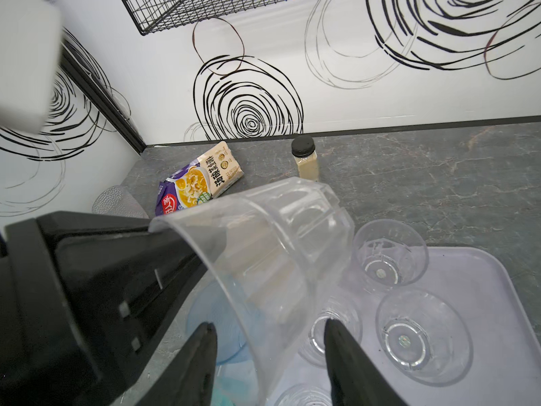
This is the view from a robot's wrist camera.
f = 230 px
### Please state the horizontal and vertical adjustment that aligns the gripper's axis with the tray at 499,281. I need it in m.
The alignment correction needed for the tray at 499,281 in the gripper's frame is 0.313 m right and 0.140 m down.

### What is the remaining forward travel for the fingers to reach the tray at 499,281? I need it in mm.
In the gripper's forward direction, the gap from the tips to the tray at 499,281 measures 162 mm.

